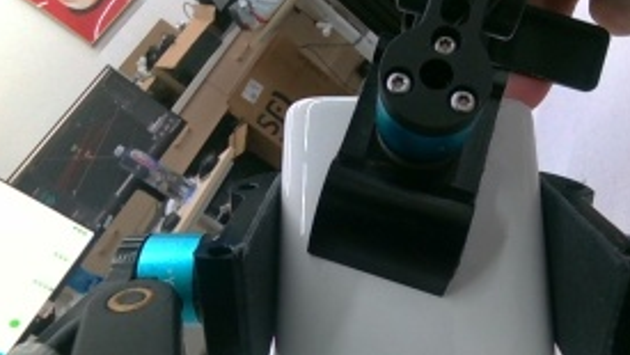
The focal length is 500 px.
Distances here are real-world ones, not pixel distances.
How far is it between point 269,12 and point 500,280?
2.39 m

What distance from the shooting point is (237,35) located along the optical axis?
2837mm

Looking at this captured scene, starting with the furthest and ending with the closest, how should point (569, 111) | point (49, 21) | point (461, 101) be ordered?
1. point (49, 21)
2. point (569, 111)
3. point (461, 101)

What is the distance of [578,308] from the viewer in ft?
0.23

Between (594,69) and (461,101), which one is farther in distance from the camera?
(594,69)

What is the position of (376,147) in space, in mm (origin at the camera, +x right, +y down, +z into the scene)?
(10, -5, 79)

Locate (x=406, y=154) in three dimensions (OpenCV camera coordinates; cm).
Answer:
(1.4, -0.3, 7.5)

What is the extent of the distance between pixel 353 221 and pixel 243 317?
0.02m

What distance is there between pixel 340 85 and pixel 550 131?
105.54 inches

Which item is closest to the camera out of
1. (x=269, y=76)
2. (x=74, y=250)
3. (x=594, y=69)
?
(x=594, y=69)

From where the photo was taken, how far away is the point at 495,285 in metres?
0.08

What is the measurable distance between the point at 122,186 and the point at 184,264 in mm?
1811

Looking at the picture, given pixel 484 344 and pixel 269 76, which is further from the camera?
pixel 269 76

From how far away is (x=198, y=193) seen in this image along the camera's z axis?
1577mm

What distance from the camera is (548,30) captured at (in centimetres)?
12.4

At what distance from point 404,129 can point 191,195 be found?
160.6 cm

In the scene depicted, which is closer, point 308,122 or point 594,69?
point 308,122

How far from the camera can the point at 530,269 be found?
7.8cm

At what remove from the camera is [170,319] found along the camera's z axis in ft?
0.20

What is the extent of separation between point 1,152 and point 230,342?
3039 mm

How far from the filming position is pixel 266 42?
266.6 centimetres

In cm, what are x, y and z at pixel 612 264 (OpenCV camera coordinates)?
(3.9, 1.1, 6.0)

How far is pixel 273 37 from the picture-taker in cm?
275.2
